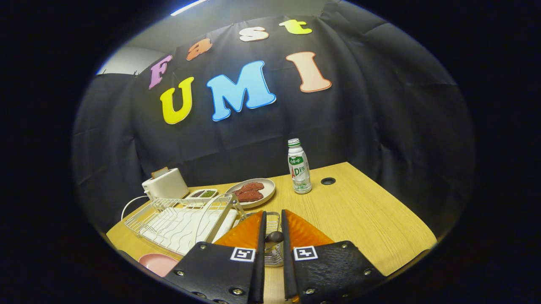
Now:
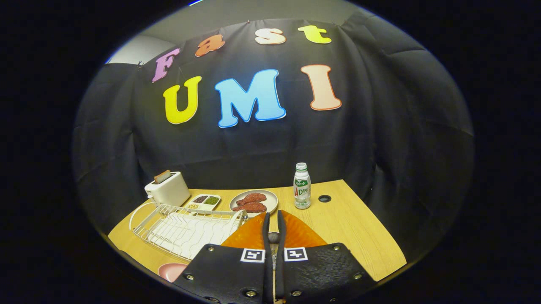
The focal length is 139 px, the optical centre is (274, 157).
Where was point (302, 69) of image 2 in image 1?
[287, 58]
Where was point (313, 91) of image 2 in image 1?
[301, 75]
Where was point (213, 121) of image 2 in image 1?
[207, 116]
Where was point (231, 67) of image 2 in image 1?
[220, 65]
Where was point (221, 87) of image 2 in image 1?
[212, 84]
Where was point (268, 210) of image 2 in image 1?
[264, 197]
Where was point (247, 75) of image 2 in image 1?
[235, 69]
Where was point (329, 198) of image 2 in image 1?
[333, 181]
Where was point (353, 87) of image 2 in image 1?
[340, 68]
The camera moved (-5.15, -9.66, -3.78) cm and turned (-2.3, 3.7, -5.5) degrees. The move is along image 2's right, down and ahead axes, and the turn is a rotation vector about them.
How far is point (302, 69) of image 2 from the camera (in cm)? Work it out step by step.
Same point in image 1: (287, 58)
Lens distortion: too large to triangulate
Depth by eye ≈ 54.7 cm
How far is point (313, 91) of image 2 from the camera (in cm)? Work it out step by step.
Same point in image 1: (301, 75)
Lens distortion: too large to triangulate
Depth by eye ≈ 57.5 cm
